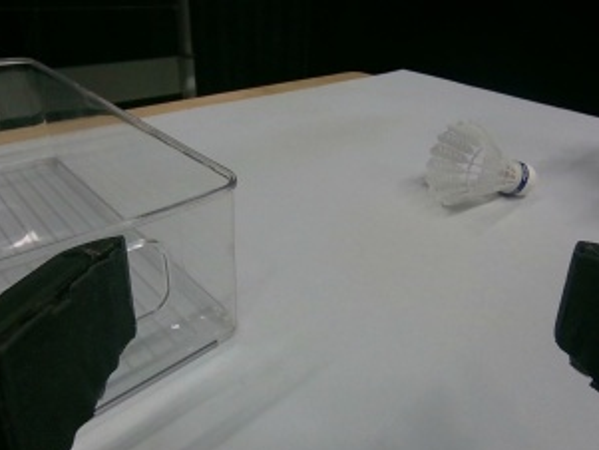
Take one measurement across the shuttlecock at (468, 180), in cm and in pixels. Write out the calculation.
Real span ≈ 5.4 cm
Edges: (448, 206), (497, 146)
Span in the image = sqrt((497 - 448)^2 + (206 - 146)^2) = 77 px
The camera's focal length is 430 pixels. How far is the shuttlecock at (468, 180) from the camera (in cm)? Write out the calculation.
Depth = focal length * real span / span in the image = 430 * 5.4 / 77 = 30.2 cm
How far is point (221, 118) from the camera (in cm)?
45.2
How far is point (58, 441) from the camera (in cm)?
6.6
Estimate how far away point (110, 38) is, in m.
1.393
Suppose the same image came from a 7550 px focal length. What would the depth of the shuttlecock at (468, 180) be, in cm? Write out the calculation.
Depth = focal length * real span / span in the image = 7550 * 5.4 / 77 = 529.5 cm
